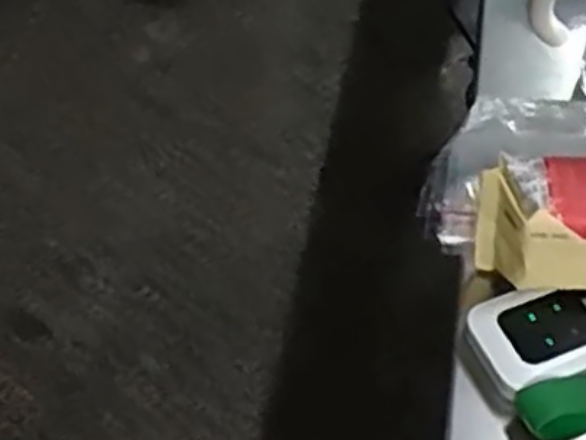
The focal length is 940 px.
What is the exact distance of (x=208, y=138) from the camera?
1.676 m

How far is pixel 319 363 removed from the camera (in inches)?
50.57

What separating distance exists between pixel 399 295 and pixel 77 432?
46.9 cm

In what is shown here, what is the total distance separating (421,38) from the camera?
1.585 metres

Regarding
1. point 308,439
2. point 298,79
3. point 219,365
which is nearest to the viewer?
point 308,439

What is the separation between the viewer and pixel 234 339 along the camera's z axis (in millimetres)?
1375

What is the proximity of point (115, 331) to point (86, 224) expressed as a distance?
211 millimetres

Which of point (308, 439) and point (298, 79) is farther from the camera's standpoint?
point (298, 79)

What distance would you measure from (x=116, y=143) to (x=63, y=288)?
1.051 ft

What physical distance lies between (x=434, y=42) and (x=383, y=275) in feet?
1.499

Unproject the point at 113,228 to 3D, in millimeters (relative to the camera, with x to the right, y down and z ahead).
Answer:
(-283, 13, 1521)

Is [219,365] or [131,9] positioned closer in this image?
[219,365]

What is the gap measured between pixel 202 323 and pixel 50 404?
23.5cm

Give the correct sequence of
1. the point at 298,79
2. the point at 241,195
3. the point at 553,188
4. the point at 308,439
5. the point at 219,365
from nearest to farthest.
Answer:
the point at 553,188 → the point at 308,439 → the point at 219,365 → the point at 241,195 → the point at 298,79

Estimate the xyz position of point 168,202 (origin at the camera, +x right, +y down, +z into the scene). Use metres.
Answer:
(-0.202, -0.029, 1.566)

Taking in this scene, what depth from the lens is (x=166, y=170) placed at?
5.258ft

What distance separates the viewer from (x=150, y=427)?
50.99 inches

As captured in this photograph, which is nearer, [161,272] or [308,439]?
[308,439]

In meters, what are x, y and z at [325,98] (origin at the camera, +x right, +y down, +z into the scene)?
(0.060, -0.224, 1.730)

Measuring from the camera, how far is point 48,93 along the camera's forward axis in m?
1.721

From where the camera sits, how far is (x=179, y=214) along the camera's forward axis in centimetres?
154.3

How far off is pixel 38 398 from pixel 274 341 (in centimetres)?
33.1

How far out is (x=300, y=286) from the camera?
1.396 m
